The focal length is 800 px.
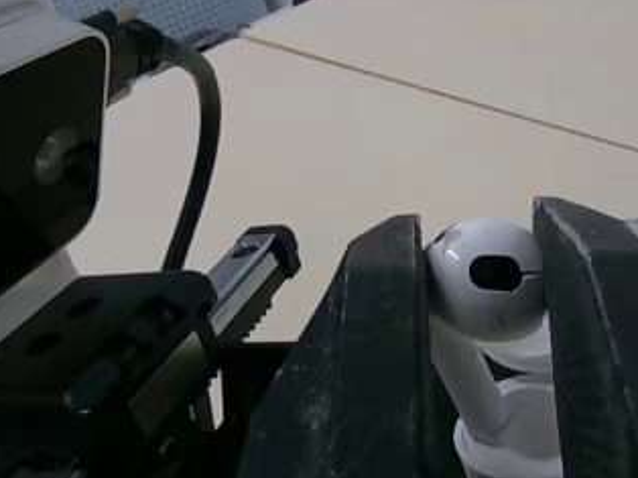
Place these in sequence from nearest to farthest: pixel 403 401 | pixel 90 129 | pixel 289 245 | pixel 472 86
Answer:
pixel 403 401
pixel 90 129
pixel 289 245
pixel 472 86

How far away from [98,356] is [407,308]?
0.076 meters

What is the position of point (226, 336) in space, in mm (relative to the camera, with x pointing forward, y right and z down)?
(160, -17, 18)

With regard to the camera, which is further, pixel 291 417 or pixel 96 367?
pixel 96 367

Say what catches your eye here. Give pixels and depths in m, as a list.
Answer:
- white earbud [486, 281]: 0.092 m

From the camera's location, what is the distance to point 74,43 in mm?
125

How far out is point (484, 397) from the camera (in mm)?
105

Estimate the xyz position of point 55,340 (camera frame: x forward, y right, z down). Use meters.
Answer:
(0.143, -0.044, 0.017)

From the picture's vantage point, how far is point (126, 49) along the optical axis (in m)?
0.146

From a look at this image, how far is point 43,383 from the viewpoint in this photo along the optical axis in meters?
0.130

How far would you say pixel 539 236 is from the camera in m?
0.091

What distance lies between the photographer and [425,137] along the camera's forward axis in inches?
17.05

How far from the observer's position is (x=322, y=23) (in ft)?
2.189

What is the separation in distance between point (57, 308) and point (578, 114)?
317 mm

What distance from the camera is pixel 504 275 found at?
91mm

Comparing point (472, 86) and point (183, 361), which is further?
point (472, 86)

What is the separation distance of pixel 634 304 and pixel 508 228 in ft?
0.085
